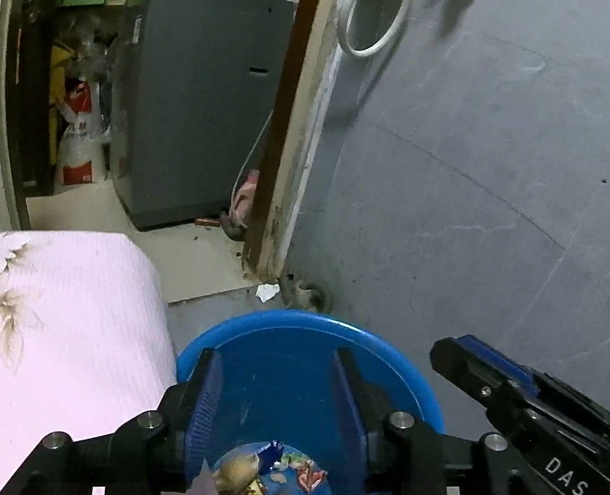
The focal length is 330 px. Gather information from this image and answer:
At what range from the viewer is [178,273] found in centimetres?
97.2

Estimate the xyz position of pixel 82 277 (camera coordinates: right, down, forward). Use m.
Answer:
(-0.163, 0.019, 0.201)

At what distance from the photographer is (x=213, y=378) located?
98 mm

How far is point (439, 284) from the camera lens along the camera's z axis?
2.205 feet

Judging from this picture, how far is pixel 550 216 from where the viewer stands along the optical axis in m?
0.457

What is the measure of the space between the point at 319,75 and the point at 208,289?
2.210 ft

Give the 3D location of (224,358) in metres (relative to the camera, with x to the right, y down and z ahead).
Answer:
(-0.087, 0.121, 0.337)

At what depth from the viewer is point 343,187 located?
2.872ft

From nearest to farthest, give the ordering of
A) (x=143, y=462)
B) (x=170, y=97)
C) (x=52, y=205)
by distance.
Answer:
(x=143, y=462) → (x=170, y=97) → (x=52, y=205)

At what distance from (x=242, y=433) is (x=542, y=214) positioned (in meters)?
0.622

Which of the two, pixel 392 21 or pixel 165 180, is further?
pixel 165 180

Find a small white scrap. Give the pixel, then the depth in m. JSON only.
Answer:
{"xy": [267, 292], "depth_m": 0.978}

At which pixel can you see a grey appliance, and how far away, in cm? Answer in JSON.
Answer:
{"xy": [202, 106], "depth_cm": 94.2}

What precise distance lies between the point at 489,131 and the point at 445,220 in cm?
20.8

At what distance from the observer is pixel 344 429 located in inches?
3.27

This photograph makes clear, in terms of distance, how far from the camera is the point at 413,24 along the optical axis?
1.960 ft

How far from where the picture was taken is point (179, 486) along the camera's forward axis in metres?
0.059

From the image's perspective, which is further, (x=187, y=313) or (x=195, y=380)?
(x=187, y=313)

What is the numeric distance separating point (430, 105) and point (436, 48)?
13.5cm
